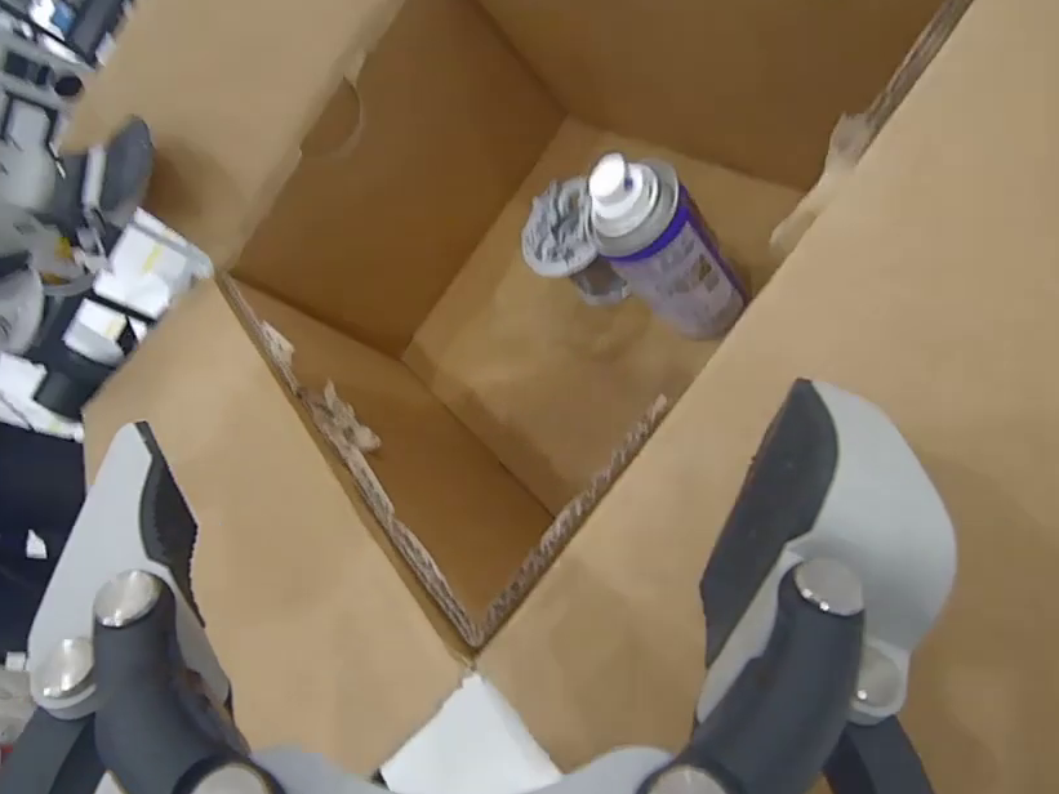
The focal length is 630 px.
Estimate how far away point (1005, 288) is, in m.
0.13
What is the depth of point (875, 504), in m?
0.08
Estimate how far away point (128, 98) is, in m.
0.36
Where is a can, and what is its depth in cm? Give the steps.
Location: (654, 235)
Edge pixels: (617, 273), (703, 220)
Size in pixels = √((703 - 617)² + (273 - 220)²) = 101 px
Real size ≈ 4.2 cm
Depth = focal length × real size / size in pixels = 630 × 4.2 / 101 = 26.2 cm
